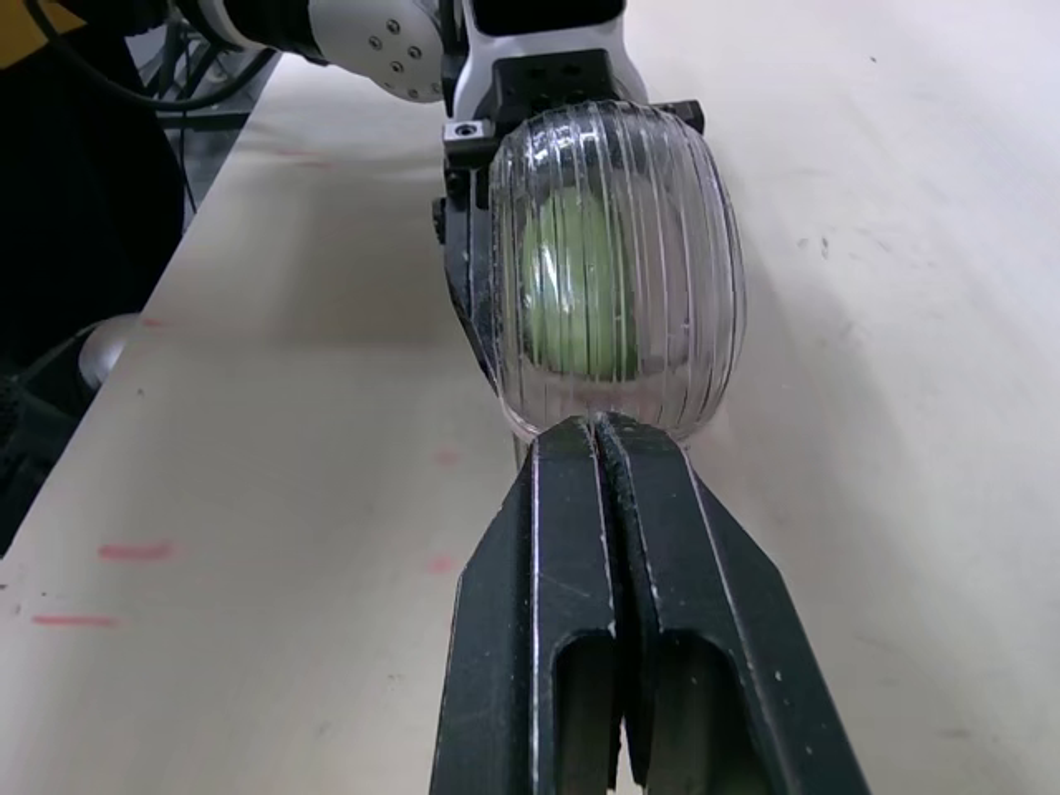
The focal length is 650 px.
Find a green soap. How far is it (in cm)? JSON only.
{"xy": [575, 297], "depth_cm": 12.2}
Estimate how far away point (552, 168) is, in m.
0.13
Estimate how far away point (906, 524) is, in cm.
18.4
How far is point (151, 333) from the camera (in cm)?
23.5
